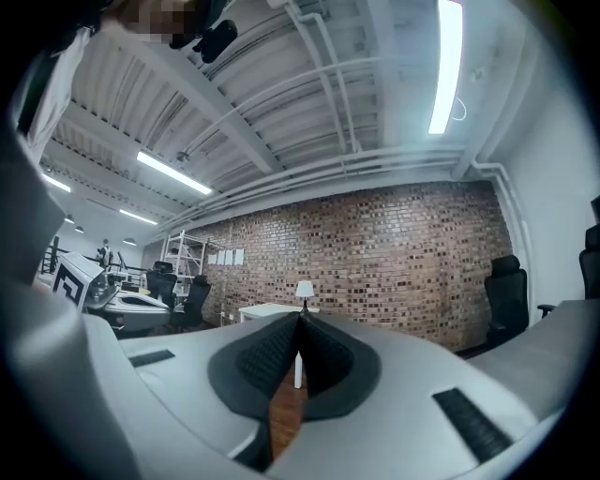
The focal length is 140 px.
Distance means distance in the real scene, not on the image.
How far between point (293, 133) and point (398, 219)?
5.813ft

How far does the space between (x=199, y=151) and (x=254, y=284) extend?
7.684 feet

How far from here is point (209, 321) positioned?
7.925 ft

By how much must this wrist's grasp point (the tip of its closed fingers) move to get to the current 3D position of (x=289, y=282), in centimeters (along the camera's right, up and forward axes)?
(-12.0, -56.4, 185.0)

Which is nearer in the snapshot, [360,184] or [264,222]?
[360,184]

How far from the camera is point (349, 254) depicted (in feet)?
5.667

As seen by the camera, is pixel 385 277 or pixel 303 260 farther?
pixel 303 260

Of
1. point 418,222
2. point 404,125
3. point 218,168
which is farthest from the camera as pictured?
point 218,168

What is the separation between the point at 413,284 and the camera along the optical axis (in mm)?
1322

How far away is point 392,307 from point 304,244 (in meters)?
1.390

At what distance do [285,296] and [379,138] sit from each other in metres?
2.487

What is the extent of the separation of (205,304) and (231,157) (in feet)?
9.628

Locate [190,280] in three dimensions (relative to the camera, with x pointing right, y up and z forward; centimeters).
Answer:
(-269.0, -104.0, 297.2)

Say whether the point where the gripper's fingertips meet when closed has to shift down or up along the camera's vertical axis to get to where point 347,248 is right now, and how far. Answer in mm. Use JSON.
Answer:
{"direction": "down", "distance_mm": 70}

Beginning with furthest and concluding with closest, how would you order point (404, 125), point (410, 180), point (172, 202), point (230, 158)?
point (172, 202)
point (230, 158)
point (410, 180)
point (404, 125)

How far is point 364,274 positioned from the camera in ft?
5.224

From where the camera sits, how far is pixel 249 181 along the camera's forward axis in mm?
2573

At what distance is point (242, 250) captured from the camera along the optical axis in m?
2.477

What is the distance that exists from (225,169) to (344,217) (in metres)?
2.180

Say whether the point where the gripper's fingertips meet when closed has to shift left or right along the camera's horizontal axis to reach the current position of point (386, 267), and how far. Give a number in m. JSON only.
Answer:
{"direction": "right", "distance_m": 1.061}

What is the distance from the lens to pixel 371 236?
1.665 metres

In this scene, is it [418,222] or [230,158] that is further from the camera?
[230,158]

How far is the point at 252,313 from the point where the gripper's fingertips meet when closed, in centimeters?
157.0

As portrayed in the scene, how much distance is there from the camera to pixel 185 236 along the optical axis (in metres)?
2.554

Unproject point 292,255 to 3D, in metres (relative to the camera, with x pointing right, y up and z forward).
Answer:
(-0.075, -0.235, 2.042)

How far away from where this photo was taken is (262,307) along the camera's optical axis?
5.588ft

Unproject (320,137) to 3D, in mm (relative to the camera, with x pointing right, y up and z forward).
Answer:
(298, 1382, 1658)
